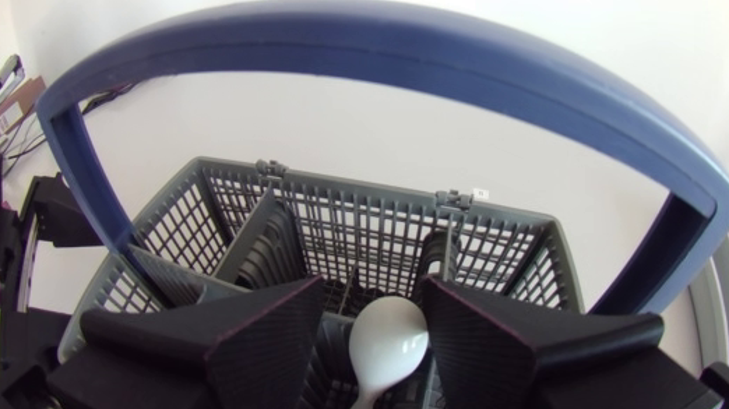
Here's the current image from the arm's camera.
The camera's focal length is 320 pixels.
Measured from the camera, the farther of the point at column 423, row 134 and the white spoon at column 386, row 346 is the point at column 423, row 134.
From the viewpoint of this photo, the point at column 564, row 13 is 37.0 cm away.
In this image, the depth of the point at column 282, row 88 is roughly 52.6 cm.
